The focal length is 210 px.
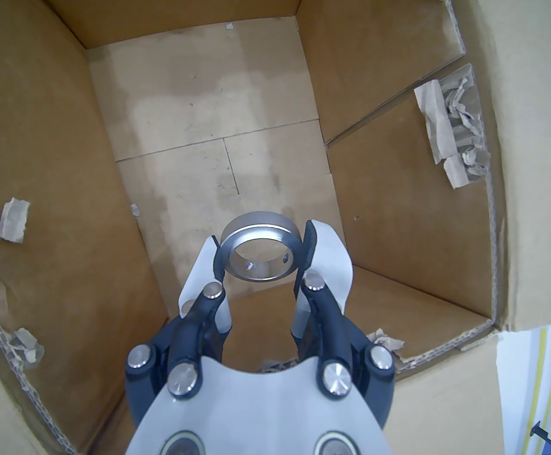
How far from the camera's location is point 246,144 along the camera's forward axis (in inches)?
8.89

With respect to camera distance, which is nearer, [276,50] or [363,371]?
[363,371]

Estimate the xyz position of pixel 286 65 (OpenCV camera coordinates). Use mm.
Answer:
(20, -182, 223)

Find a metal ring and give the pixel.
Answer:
(258, 219)

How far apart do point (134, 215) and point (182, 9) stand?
19.8 cm

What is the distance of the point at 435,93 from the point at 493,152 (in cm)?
4.2

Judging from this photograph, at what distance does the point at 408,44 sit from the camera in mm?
118

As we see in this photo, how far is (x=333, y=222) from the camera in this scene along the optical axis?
0.250m

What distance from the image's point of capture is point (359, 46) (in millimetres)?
154

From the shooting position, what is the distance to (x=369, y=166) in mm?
181

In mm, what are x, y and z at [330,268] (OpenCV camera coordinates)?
(27, 18, 92)

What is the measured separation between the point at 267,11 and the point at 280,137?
5.12 inches

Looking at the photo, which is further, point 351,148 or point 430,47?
point 351,148

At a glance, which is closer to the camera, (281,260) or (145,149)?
(281,260)

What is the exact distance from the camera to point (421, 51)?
0.112m

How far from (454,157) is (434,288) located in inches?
3.61

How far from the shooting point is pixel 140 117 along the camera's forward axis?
20.5 centimetres

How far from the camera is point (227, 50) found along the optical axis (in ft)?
0.690
